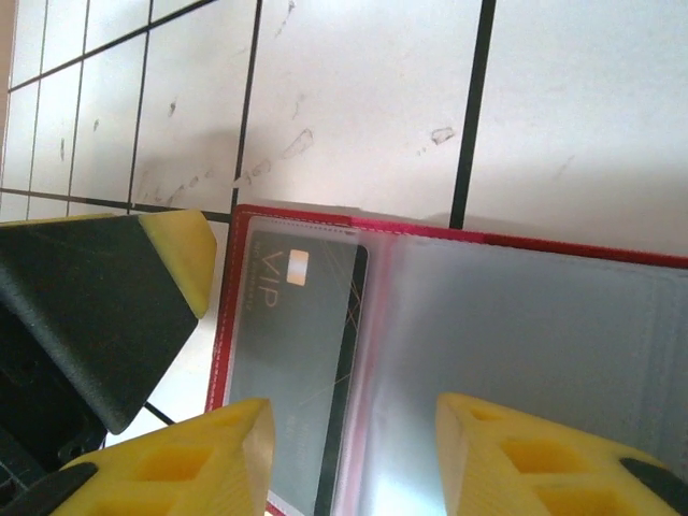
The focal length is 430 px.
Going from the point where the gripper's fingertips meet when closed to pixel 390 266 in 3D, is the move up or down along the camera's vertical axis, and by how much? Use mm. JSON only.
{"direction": "up", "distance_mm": 33}

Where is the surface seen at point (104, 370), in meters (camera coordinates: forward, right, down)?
(0.106, -0.060, 0.027)

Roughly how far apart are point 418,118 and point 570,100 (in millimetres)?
40

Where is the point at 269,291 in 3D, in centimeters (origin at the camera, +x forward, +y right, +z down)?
(15.0, -2.6, 1.0)

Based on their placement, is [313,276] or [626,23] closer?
[626,23]

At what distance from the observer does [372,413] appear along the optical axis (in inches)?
4.83

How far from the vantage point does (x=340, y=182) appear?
140 mm

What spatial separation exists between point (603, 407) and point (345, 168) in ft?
0.315

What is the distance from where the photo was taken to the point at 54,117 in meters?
0.333

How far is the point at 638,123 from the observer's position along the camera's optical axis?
0.290 feet

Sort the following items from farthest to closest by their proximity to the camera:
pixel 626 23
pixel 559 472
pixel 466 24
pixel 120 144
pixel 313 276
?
1. pixel 120 144
2. pixel 313 276
3. pixel 466 24
4. pixel 626 23
5. pixel 559 472

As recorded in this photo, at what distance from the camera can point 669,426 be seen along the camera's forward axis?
0.080 m

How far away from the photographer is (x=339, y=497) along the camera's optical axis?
0.133 m

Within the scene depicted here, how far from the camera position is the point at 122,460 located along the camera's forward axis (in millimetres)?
65

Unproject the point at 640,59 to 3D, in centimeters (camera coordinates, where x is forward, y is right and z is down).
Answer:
(8.8, 6.2, -4.3)

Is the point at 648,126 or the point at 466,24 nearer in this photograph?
the point at 648,126

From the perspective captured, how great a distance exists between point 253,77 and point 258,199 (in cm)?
5.1

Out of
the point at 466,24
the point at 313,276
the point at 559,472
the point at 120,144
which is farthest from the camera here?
the point at 120,144

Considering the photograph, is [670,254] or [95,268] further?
[95,268]

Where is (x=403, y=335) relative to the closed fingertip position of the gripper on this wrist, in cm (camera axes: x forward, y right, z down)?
(2.4, 1.4, -1.4)

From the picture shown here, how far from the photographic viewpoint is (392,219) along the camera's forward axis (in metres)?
0.126

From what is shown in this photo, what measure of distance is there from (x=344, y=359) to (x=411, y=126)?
71 millimetres

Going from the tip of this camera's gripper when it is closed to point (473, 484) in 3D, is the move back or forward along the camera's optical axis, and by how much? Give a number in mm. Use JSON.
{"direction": "back", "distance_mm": 25}

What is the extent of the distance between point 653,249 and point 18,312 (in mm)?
138

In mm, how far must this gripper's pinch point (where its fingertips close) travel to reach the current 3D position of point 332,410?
38

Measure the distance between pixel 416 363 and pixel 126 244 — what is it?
0.272ft

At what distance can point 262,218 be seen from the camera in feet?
0.523
